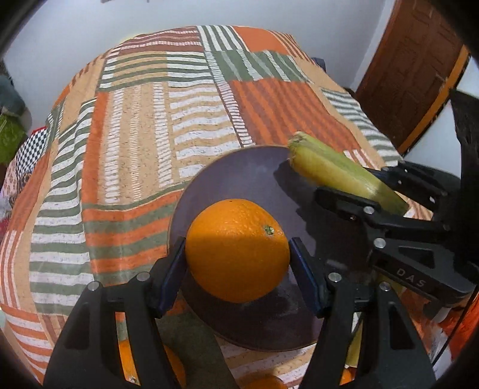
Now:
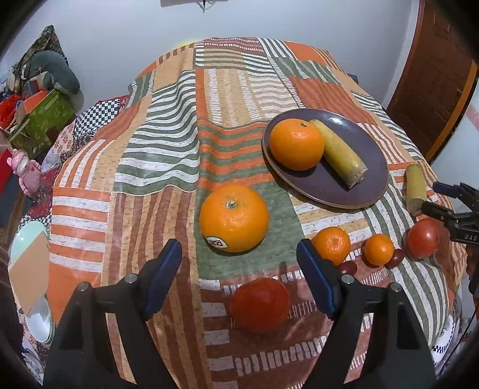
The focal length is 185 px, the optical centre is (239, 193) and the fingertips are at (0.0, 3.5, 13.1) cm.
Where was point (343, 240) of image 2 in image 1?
out of view
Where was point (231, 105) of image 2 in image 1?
[135, 156]
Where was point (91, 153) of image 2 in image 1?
[7, 261]
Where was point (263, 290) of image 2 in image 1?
out of view
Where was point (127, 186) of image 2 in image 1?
[46, 306]
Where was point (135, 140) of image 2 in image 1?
[36, 238]
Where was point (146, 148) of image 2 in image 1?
[46, 254]
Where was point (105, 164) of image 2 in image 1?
[20, 280]
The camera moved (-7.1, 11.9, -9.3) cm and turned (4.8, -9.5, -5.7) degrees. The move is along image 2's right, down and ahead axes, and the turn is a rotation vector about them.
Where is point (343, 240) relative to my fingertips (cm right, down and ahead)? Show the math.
In image 1: out of view, so can't triangulate
Depth ≈ 14.0 cm
Right of the camera ≈ 9.1 cm
Down from the camera ≈ 4.2 cm
From the fingertips = (right, down, depth) - fingertips = (9.1, 4.2, 14.0) - (0.0, 3.5, 13.1) = (9.1, 0.7, 0.9) cm
Between the fingers? no
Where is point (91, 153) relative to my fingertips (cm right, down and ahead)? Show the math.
In image 1: (7, 261)
Lens distortion: too large to triangulate
Depth ≈ 19.5 cm
Right of the camera ≈ -21.1 cm
Down from the camera ≈ -5.7 cm
From the fingertips = (right, down, depth) - fingertips = (-21.1, -5.7, 19.5) - (0.0, 3.5, 13.1) = (-21.1, -9.2, 6.4) cm
Between the fingers? no
